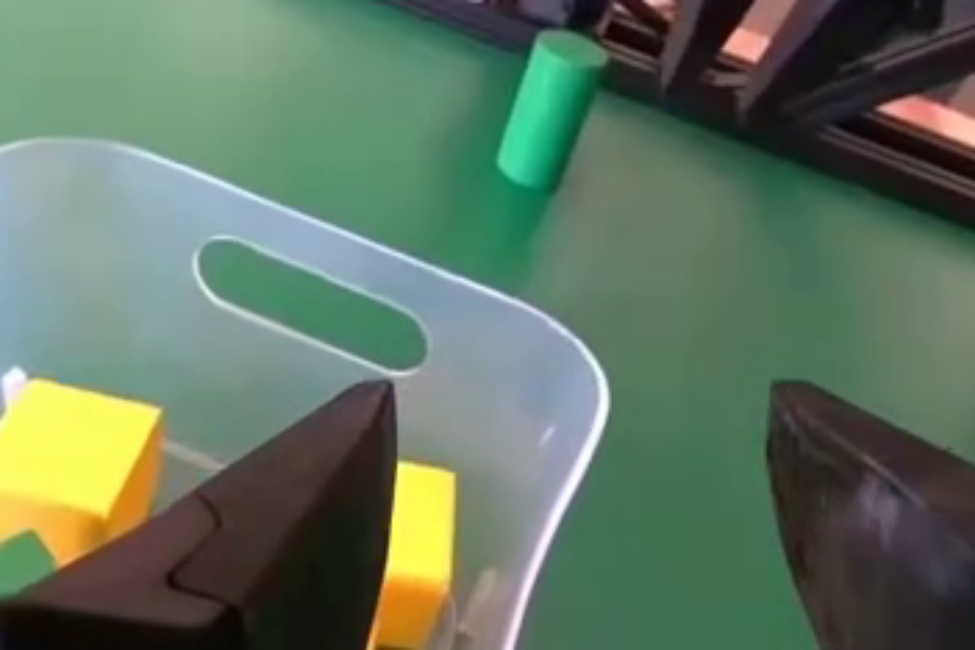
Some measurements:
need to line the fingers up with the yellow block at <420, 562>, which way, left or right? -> Left
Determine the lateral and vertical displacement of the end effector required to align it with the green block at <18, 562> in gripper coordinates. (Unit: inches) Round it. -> Left: 4in, down: 2in
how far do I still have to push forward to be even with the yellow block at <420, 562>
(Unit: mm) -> 61mm
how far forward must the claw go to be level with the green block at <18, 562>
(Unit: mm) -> 40mm
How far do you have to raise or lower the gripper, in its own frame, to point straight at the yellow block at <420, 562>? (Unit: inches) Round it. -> Down: 3in
